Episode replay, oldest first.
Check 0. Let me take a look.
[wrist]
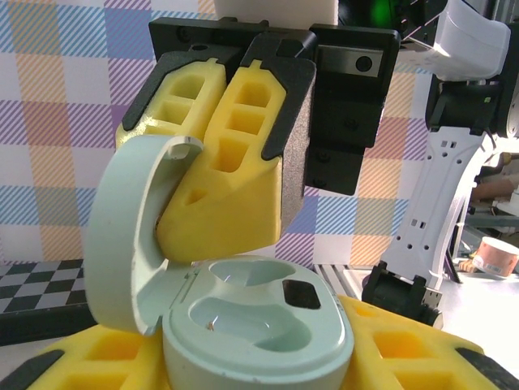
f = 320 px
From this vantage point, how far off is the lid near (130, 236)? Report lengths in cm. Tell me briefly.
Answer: 5.8 cm or so.
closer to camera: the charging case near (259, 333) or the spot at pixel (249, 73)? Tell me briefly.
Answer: It's the charging case near (259, 333).
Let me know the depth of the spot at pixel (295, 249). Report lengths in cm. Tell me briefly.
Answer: 73.0 cm from the camera.
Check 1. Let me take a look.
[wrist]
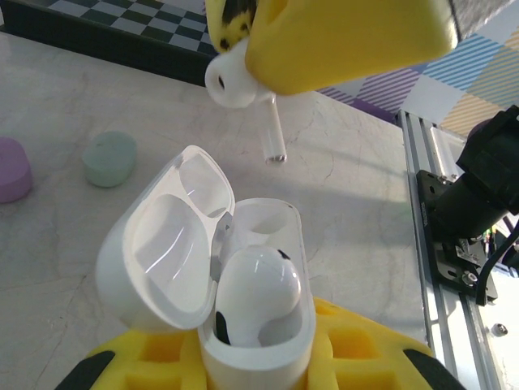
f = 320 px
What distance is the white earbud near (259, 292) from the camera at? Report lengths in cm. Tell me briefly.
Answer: Approximately 5.3 cm.
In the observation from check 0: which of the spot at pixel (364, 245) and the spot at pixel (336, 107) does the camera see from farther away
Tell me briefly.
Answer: That's the spot at pixel (364, 245).
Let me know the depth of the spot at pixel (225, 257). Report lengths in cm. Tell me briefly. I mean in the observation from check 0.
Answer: It's 9.4 cm away.
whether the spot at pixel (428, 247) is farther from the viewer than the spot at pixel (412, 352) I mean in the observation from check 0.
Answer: Yes.
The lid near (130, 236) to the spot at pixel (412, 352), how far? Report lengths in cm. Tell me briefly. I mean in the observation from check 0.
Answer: Somewhere around 6.9 cm.
